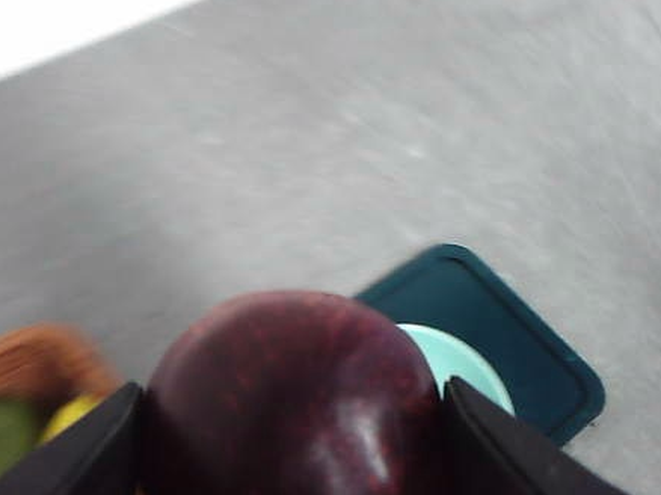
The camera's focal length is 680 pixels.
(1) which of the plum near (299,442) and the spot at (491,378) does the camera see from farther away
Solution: The spot at (491,378).
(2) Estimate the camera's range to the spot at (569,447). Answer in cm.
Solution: About 46.7 cm.
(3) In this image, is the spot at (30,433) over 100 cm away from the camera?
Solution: No.
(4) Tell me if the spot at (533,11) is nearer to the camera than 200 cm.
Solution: Yes.
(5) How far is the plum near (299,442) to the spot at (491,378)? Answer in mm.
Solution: About 344 mm.
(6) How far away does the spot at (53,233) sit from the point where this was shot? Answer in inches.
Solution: About 20.6 in.
